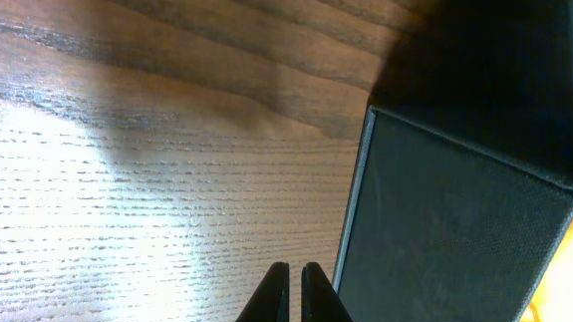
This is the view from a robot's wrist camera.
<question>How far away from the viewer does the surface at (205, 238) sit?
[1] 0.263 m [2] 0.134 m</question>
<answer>[2]</answer>
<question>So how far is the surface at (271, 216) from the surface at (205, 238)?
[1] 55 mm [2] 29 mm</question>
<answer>[2]</answer>
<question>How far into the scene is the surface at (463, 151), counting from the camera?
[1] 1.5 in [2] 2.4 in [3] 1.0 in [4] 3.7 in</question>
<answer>[4]</answer>
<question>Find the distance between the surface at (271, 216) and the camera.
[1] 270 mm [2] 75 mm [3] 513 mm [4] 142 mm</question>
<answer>[4]</answer>
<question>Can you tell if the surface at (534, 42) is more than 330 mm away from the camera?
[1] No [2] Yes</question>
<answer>[1]</answer>
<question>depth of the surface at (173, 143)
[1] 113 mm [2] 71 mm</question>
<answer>[1]</answer>
